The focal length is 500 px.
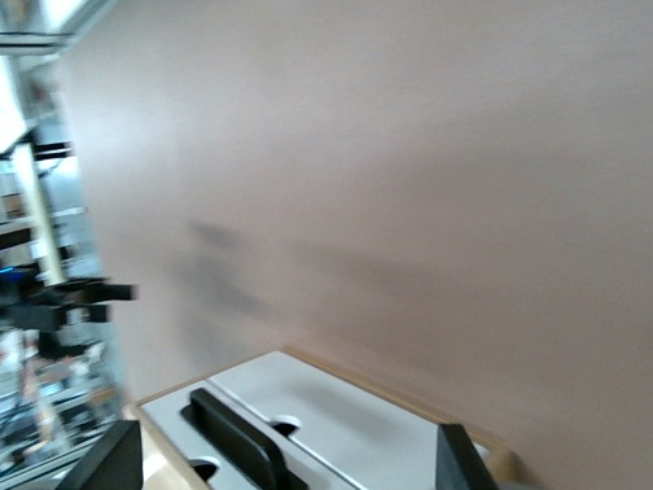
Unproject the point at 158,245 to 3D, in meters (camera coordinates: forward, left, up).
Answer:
(0.986, 0.330, -0.001)

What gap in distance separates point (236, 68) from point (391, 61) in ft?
0.846

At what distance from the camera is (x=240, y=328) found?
759mm

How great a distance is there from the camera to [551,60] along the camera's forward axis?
298 mm

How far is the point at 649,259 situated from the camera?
0.916 feet

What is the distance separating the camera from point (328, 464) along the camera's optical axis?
1.305ft

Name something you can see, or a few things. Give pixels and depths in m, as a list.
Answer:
- handle (240, 442): 0.408 m

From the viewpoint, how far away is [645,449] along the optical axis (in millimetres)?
306

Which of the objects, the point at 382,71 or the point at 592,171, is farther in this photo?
the point at 382,71

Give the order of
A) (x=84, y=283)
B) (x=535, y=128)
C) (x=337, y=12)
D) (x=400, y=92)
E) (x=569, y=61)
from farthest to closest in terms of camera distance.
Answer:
(x=84, y=283) → (x=337, y=12) → (x=400, y=92) → (x=535, y=128) → (x=569, y=61)

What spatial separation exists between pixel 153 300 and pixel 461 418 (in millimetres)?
841

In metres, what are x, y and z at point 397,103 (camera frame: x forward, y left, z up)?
(0.403, -0.057, 0.114)

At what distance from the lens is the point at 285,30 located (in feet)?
1.631

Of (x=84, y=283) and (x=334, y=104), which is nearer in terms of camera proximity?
(x=334, y=104)

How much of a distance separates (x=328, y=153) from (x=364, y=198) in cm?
6.3

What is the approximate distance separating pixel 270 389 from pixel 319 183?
225 millimetres

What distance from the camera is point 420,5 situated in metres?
0.363

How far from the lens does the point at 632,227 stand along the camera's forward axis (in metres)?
0.283
